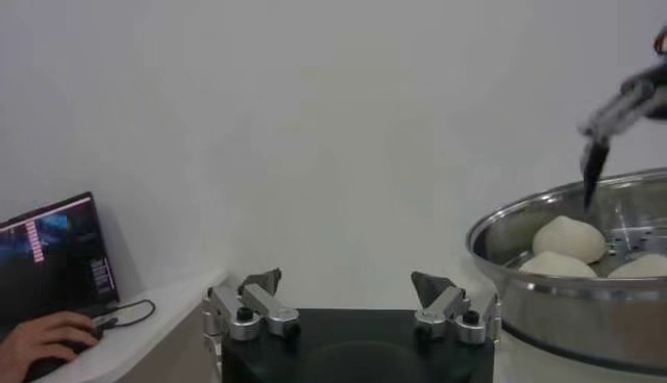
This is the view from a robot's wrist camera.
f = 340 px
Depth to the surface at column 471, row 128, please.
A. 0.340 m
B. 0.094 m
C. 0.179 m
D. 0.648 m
D
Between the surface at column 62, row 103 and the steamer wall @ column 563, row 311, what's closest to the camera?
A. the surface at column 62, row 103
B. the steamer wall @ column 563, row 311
B
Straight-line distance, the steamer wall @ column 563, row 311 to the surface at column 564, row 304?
0.007 m
